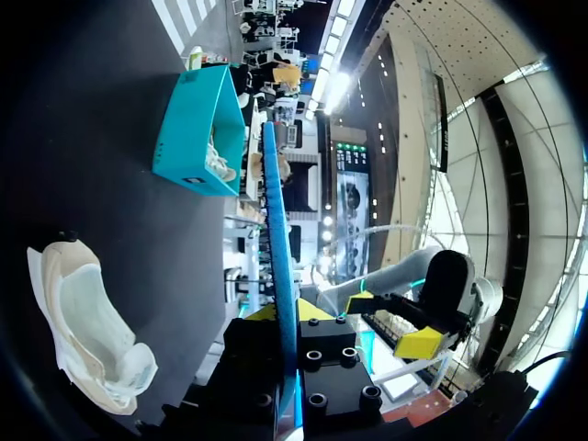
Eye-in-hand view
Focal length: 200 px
depth to pixel (434, 155) (m):
4.36
depth to pixel (166, 232) (m):
0.43
depth to pixel (220, 77) (m):
0.35
depth to pixel (435, 198) (m):
4.53
depth to pixel (322, 124) (m):
6.41
depth to pixel (430, 90) (m):
3.68
true distance pixel (434, 155) to pixel (435, 198) (m):
1.31
